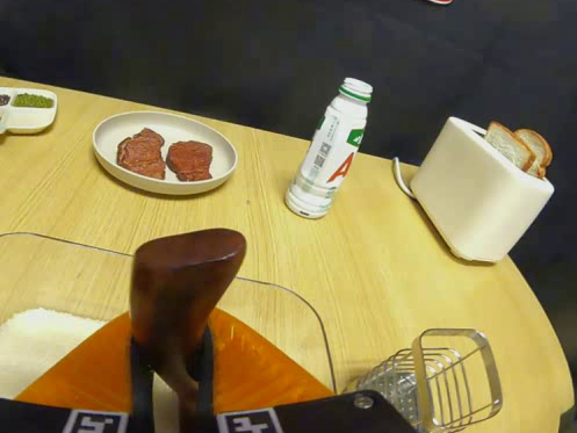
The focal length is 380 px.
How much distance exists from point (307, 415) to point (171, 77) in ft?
2.444

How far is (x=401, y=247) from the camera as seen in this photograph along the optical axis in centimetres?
51.0

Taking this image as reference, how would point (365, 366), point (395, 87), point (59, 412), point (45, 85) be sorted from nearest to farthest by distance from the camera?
point (59, 412) → point (365, 366) → point (45, 85) → point (395, 87)

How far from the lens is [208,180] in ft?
1.490

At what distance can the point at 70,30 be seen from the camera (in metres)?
0.570

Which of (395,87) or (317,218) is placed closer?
(317,218)

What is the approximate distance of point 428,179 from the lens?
615 millimetres

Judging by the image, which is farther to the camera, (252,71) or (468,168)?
(252,71)

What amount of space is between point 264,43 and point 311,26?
0.345 ft

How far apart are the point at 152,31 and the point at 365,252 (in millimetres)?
591

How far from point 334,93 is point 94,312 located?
0.662 m

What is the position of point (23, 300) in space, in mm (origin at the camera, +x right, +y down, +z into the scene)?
(-214, 94, 254)

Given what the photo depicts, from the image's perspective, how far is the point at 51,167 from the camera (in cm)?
40.8

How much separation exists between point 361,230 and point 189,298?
17.47 inches

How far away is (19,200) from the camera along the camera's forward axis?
1.119 ft

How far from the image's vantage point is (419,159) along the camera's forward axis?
2.940 ft

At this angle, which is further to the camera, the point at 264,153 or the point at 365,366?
the point at 264,153

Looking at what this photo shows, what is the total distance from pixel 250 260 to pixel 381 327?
166 mm

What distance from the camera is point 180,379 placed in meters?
0.112

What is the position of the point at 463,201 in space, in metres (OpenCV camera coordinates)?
(0.266, -0.012, 0.517)

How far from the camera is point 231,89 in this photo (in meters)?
0.715

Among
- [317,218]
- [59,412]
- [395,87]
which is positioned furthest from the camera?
[395,87]

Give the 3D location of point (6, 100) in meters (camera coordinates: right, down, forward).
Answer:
(-0.474, -0.214, 0.472)
